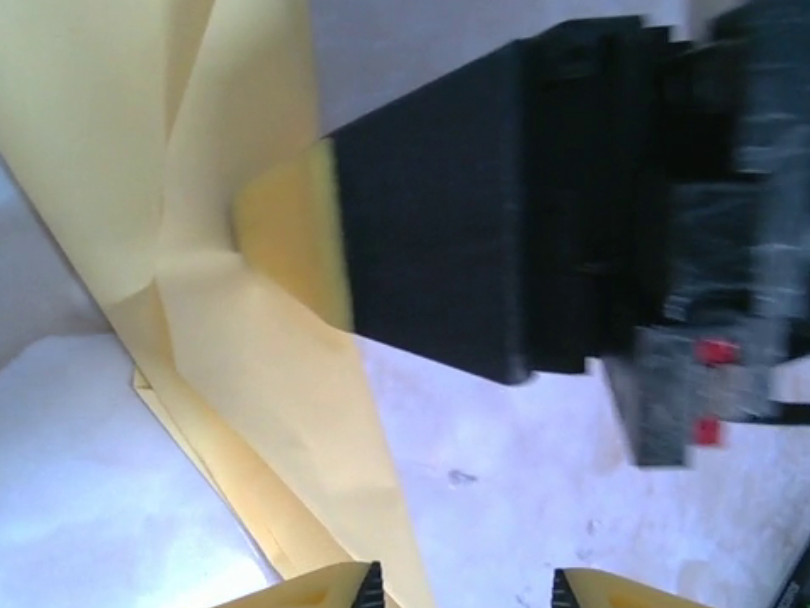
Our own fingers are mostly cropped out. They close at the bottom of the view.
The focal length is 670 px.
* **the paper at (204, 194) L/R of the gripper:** left
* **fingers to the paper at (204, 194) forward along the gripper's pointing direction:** 7.3 centimeters
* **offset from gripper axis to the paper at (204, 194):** 5.7 centimeters left and 4.0 centimeters up
